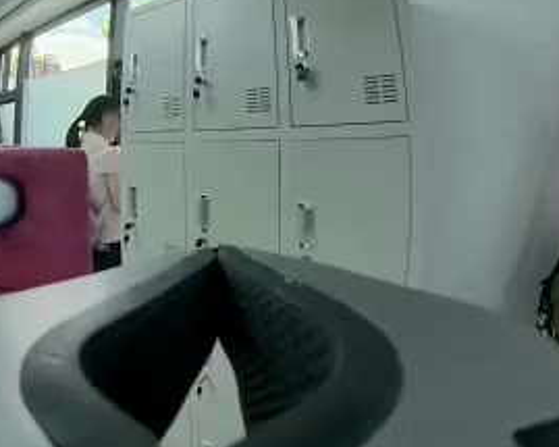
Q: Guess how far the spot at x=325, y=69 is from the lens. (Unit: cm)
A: Roughly 65.4 cm.
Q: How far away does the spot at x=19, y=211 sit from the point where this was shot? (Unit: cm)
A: Roughly 12.7 cm.
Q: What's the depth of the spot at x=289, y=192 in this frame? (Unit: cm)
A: Roughly 75.9 cm.
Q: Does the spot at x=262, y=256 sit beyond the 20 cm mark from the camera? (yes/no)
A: No.
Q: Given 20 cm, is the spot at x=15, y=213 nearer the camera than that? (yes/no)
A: Yes.
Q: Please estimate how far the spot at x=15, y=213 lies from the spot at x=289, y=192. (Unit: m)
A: Roughly 0.656 m.
